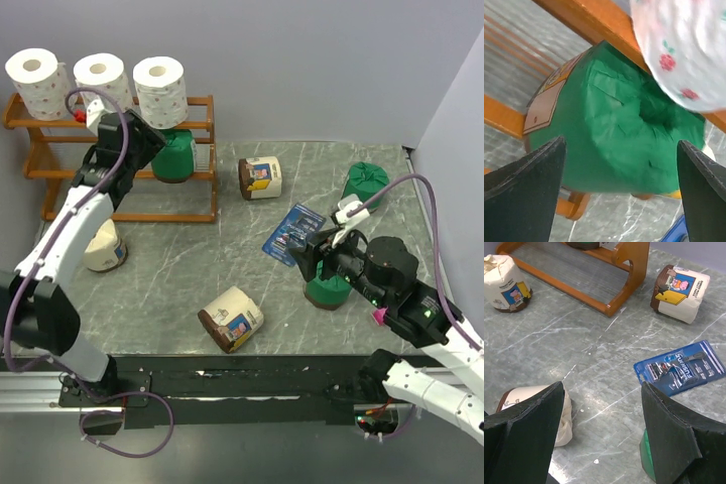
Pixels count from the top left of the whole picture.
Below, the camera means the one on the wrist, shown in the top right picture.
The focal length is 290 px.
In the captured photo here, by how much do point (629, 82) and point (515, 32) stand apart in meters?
0.305

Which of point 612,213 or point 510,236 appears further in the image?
point 612,213

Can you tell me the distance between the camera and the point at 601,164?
17.2cm

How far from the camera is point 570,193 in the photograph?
43.1 centimetres

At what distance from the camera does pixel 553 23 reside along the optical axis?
0.459 meters

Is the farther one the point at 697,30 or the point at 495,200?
the point at 697,30

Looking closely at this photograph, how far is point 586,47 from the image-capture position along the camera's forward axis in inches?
19.16

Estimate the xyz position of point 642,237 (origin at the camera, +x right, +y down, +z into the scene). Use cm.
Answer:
(6.6, 20.3, 49.9)

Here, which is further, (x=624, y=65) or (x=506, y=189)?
(x=624, y=65)

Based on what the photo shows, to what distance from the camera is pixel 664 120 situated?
0.639 ft

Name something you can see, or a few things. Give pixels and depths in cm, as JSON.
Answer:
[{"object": "green roll", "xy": [618, 118], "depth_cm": 17.1}]

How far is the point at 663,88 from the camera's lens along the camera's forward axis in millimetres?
158

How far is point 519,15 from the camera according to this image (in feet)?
1.411

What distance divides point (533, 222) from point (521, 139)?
0.151m

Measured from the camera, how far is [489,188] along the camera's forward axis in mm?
87

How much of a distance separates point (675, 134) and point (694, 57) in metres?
0.074

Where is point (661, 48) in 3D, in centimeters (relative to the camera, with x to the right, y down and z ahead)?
(2.9, -3.7, 14.3)

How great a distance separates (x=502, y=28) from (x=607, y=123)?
31.5 cm
